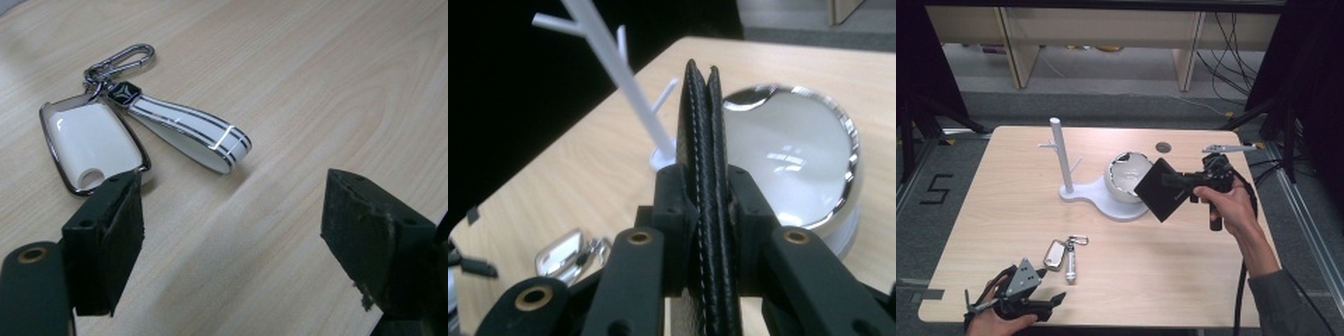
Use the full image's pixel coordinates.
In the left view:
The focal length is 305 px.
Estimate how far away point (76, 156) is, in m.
0.146
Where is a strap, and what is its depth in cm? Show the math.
Position in the image: (189, 129)
Endpoints: (178, 149), (198, 109)
Size in pixels = √((198 − 178)² + (149 − 109)²) = 45 px
Real size ≈ 2.3 cm
Distance from the camera = focal length × real size / size in pixels = 305 × 2.3 / 45 = 15.6 cm
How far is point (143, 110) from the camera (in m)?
0.167
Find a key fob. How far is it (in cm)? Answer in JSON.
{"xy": [91, 143], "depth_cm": 15.0}
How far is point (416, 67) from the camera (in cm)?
19.7
